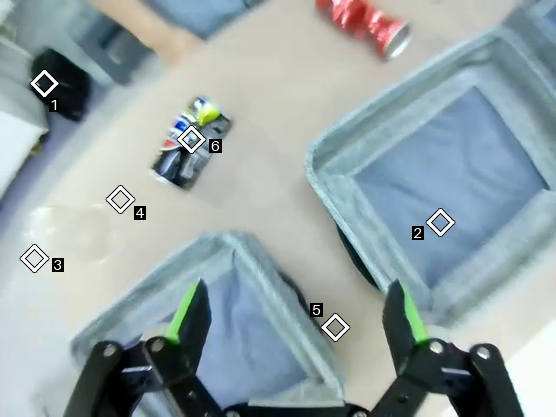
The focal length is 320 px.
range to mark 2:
13 inches.
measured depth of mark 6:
14 inches.
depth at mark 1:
48 inches.
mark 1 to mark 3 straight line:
53 inches.
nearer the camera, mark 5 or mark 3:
Mark 5.
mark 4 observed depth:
16 inches.
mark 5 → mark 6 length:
11 inches.
